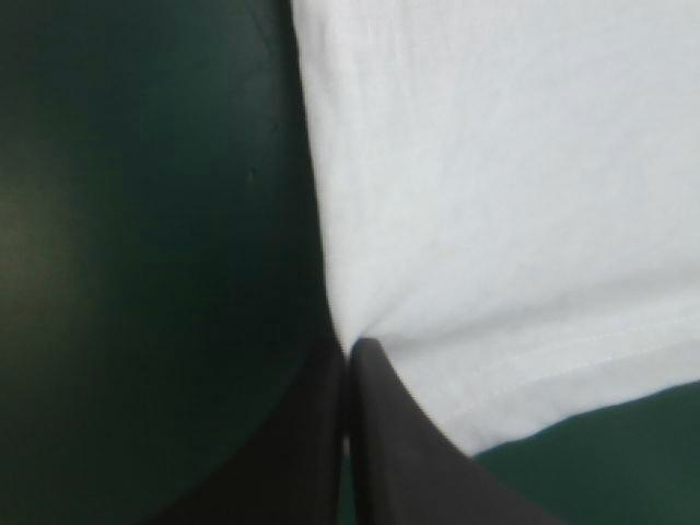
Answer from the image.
The image puts pixel <365, 364> at a depth of 10.1 cm.
In the real scene, pixel <380, 456> and pixel <365, 364> are separated by 2.9 cm, point to point.
Seen from the camera, pixel <312, 482> lies at a depth of 6.7 cm.
The distance from the camera to pixel <391, 373> is 9.9 cm.
